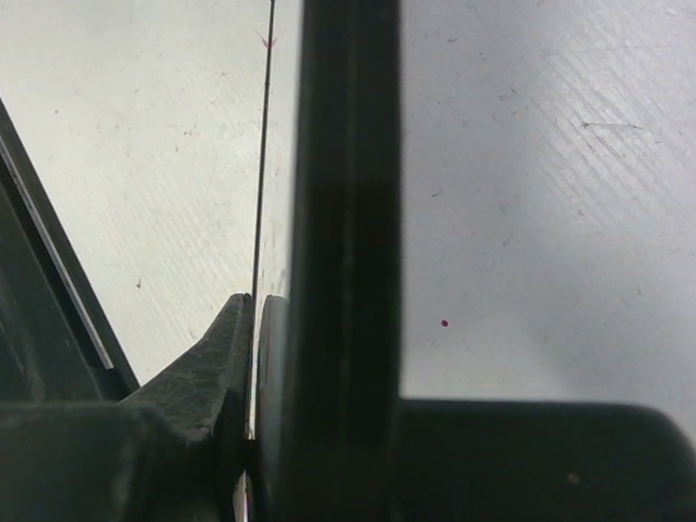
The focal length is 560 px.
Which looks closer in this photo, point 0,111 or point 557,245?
point 557,245

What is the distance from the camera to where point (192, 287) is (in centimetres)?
32.7

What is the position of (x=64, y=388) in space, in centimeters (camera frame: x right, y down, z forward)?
(-20.1, 9.1, 37.2)

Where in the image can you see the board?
(348, 169)

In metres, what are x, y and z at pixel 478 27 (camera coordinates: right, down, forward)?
(0.059, -0.107, 0.260)

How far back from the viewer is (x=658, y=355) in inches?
9.62

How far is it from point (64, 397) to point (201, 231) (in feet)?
0.558

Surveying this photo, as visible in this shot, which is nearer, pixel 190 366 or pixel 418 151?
pixel 190 366

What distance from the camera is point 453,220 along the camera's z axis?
0.884 ft

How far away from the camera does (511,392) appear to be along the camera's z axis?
0.266 metres

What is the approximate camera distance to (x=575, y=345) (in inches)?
10.04

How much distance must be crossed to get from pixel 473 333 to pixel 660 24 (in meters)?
0.149

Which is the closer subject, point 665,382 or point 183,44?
point 665,382

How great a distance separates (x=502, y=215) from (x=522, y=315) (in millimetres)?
46

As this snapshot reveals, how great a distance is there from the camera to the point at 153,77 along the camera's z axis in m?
0.327

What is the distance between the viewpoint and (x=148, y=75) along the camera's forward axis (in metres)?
0.329

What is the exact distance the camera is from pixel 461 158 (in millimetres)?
266

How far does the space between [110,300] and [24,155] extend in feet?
0.434
